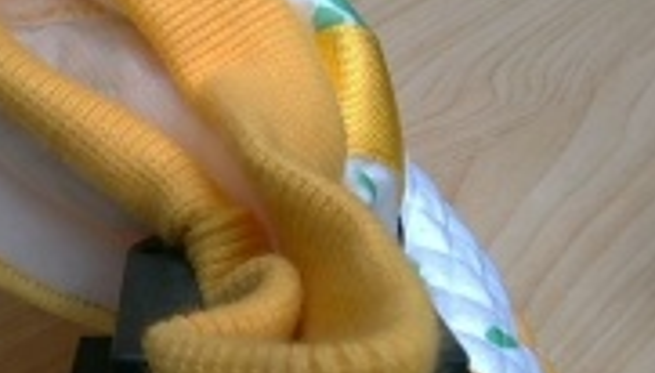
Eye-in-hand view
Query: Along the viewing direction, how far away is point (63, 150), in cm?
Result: About 9 cm.
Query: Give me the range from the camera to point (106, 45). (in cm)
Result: About 10 cm.
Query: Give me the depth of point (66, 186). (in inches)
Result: About 4 in.
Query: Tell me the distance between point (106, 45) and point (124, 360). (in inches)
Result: About 2 in.
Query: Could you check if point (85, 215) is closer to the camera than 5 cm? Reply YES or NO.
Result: NO.
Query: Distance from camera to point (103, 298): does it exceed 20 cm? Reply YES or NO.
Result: NO.
